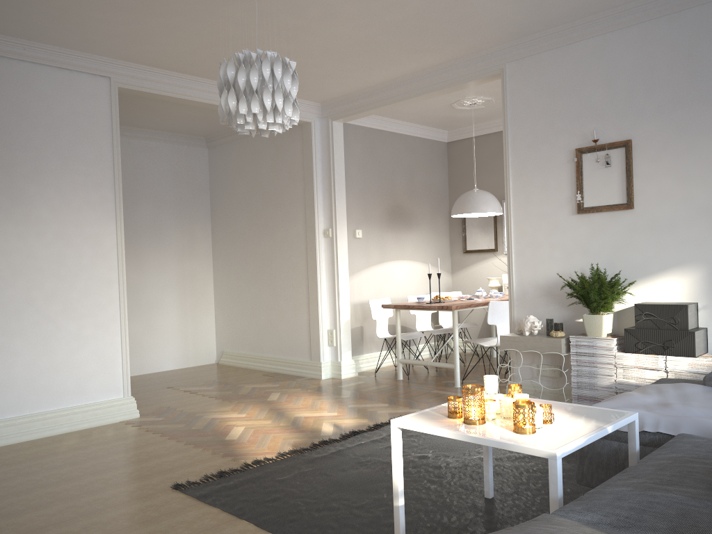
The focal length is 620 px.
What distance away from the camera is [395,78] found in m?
5.47

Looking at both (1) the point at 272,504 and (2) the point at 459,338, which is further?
(2) the point at 459,338

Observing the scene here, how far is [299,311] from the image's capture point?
21.4 feet

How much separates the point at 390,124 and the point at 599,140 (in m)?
3.10

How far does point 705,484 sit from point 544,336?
2.66 m

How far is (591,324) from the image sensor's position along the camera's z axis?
4149 mm

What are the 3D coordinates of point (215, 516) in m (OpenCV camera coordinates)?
(-0.65, 1.10, 2.83)

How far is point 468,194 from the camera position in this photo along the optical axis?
20.7ft

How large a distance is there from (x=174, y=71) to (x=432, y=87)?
2172 mm

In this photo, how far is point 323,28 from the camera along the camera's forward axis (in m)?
4.28

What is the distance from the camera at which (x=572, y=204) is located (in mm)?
4473

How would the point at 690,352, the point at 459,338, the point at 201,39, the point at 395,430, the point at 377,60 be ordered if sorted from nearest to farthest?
1. the point at 395,430
2. the point at 690,352
3. the point at 201,39
4. the point at 377,60
5. the point at 459,338

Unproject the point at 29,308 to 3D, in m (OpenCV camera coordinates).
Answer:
(-2.31, 0.22, 4.37)

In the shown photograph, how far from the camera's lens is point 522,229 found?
15.6 ft

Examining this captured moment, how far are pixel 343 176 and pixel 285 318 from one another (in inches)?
65.0

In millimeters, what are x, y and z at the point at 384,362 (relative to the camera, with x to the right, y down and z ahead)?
(314, 959, 6883)

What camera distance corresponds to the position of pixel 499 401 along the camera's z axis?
244 cm

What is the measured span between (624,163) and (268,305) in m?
4.05

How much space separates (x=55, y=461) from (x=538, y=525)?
3253mm

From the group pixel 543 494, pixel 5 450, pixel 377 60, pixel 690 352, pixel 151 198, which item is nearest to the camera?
pixel 543 494

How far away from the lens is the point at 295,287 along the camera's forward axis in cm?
654

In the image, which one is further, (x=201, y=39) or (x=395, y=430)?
(x=201, y=39)

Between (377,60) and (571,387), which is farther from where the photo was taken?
(377,60)
